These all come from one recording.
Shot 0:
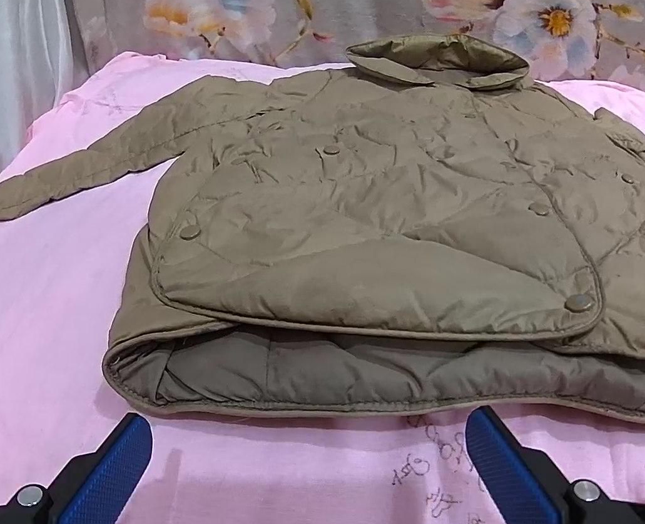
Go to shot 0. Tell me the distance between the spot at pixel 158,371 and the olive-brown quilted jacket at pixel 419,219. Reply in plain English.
The actual distance between the spot at pixel 158,371 and the olive-brown quilted jacket at pixel 419,219 is close to 15.5 cm.
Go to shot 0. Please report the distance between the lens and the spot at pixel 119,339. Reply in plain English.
The camera depth at the spot at pixel 119,339 is 14.6 cm.
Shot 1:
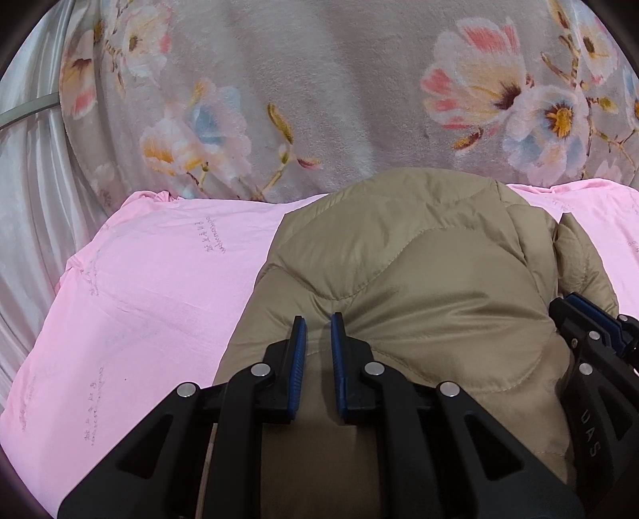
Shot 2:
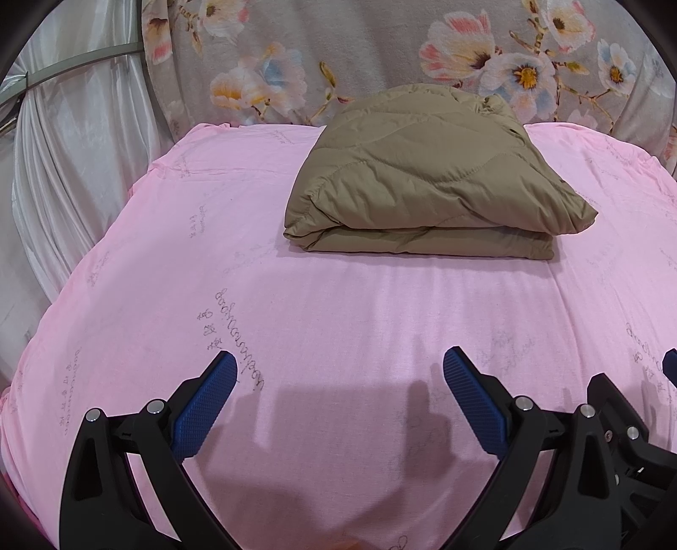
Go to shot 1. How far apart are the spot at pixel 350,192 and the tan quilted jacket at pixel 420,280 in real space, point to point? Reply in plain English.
The segment joining the spot at pixel 350,192 and the tan quilted jacket at pixel 420,280 has a length of 9.4 cm.
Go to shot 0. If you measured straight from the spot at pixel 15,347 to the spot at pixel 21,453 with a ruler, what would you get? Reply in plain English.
distance from the spot at pixel 15,347 to the spot at pixel 21,453 is roughly 8.2 cm
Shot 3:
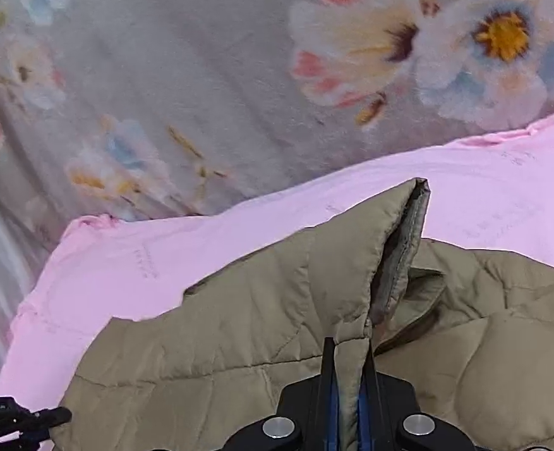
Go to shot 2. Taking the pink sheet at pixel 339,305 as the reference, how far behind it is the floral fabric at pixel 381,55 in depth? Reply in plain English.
From the viewpoint, the floral fabric at pixel 381,55 is farther than the pink sheet at pixel 339,305 by approximately 22.2 cm.
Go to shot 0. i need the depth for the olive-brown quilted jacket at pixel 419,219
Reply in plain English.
Along the camera's viewing axis, the olive-brown quilted jacket at pixel 419,219 is 21.1 cm out.
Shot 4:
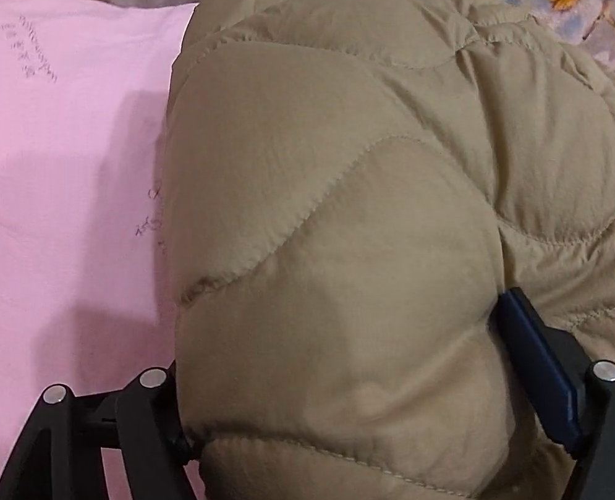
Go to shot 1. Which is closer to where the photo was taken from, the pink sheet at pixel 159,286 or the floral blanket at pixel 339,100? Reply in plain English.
Depth-wise, of the pink sheet at pixel 159,286 and the floral blanket at pixel 339,100, the nearer is the pink sheet.
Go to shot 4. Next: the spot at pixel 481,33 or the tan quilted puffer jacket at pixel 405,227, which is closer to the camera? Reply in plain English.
From the camera's viewpoint, the closer of the spot at pixel 481,33 and the tan quilted puffer jacket at pixel 405,227 is the tan quilted puffer jacket at pixel 405,227.
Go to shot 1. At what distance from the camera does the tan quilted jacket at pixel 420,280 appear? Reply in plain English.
The tan quilted jacket at pixel 420,280 appears at a camera distance of 10.1 cm.
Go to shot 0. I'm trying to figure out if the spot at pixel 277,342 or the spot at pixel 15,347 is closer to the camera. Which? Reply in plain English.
Checking the spot at pixel 277,342 against the spot at pixel 15,347, the one with less depth is the spot at pixel 277,342.
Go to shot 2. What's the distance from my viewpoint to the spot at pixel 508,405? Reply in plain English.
The photo places the spot at pixel 508,405 at a depth of 6.4 cm.
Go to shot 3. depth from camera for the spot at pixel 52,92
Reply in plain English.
In camera coordinates, the spot at pixel 52,92 has a depth of 56.8 cm.
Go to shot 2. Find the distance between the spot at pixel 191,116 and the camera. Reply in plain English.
Along the camera's viewing axis, the spot at pixel 191,116 is 56.2 cm out.
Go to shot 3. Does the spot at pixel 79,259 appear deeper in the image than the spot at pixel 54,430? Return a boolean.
True
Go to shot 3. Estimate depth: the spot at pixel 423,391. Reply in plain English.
Measured from the camera, the spot at pixel 423,391 is 19.6 cm away.
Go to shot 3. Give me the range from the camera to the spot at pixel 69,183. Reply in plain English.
The distance from the camera to the spot at pixel 69,183 is 73.4 cm.
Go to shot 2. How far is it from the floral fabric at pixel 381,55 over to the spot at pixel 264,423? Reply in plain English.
The 3D distance between the floral fabric at pixel 381,55 and the spot at pixel 264,423 comes to 62.4 cm.
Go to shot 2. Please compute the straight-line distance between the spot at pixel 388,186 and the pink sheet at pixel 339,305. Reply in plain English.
As the crow flies, the spot at pixel 388,186 to the pink sheet at pixel 339,305 is 9.0 cm.
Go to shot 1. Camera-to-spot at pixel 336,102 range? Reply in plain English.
The distance from the camera to the spot at pixel 336,102 is 28.3 cm.
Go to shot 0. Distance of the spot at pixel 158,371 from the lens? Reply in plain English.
The depth of the spot at pixel 158,371 is 14.5 cm.
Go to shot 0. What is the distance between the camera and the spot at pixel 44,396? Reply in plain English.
The depth of the spot at pixel 44,396 is 15.5 cm.
